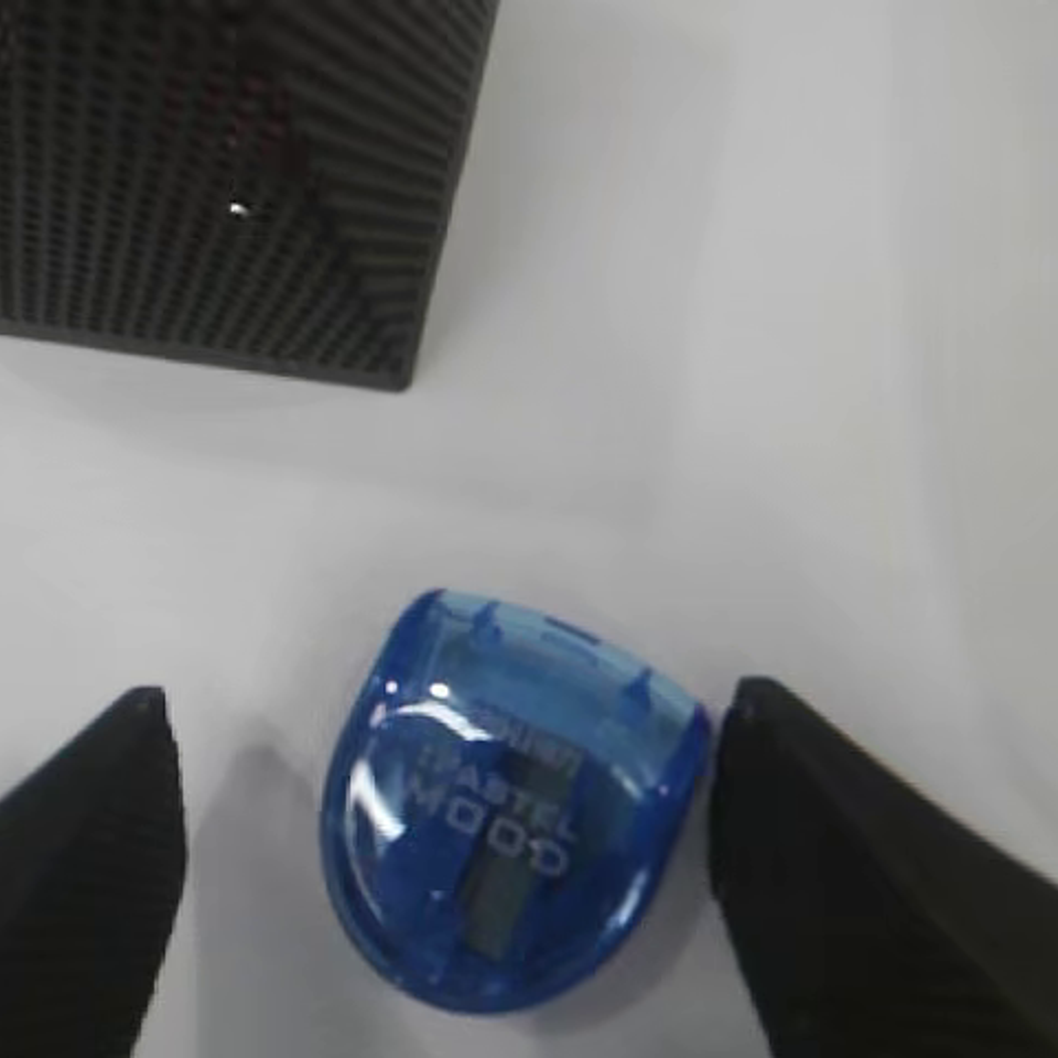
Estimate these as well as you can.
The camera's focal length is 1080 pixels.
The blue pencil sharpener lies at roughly 4 inches from the camera.
